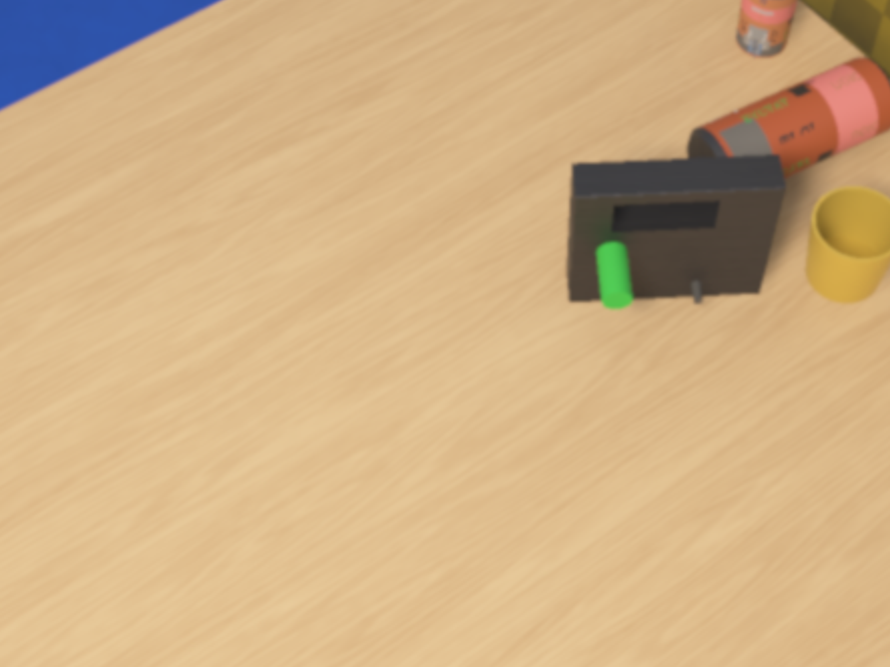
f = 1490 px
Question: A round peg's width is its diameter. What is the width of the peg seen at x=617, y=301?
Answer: 1.8 cm.

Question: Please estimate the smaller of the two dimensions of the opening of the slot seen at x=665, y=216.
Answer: 2.6 cm.

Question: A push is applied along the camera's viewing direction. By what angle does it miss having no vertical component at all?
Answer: 58°.

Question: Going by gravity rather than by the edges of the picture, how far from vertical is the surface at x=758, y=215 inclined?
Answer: 0°.

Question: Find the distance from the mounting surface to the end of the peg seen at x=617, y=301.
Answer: 3.5 cm.

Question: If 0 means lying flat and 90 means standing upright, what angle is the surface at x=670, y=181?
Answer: 1°.

